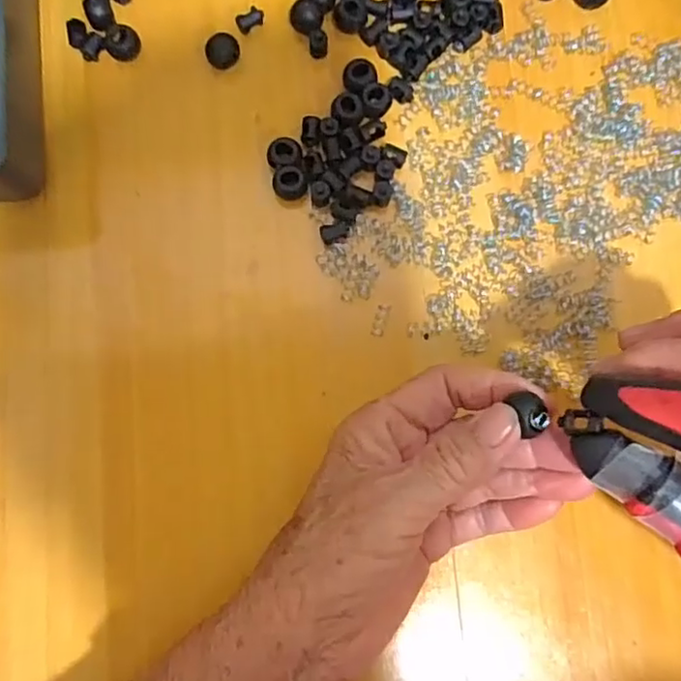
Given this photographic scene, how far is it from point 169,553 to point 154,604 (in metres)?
0.023

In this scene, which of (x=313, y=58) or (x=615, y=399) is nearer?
(x=615, y=399)

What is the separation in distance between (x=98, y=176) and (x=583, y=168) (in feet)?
0.832

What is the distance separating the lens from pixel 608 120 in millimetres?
320

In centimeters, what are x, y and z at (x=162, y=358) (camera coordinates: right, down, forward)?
(-8.8, 0.9, 30.2)

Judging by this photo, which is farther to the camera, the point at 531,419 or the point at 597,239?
the point at 597,239

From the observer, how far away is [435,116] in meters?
0.321

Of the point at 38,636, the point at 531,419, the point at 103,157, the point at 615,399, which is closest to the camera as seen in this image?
the point at 615,399

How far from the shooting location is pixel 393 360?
30.4cm

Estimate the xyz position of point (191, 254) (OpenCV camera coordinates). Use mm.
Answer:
(-76, -44, 311)

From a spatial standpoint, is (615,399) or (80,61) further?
(80,61)

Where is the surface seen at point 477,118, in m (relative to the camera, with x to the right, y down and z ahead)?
(0.072, -0.117, 0.321)

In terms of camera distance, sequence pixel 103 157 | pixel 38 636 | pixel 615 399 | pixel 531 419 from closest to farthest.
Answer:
pixel 615 399 → pixel 531 419 → pixel 38 636 → pixel 103 157

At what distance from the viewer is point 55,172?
0.317m

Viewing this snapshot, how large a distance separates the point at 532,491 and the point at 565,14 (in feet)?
0.841

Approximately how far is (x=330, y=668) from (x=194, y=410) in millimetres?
130

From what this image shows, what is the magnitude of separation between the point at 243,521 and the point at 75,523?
79 millimetres

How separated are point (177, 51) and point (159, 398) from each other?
187mm

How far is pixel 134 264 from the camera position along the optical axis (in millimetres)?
313

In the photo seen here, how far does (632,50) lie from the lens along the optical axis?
32.6 centimetres

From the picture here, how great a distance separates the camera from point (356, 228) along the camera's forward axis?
310mm

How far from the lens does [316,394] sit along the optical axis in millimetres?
301

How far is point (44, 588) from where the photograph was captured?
0.944ft
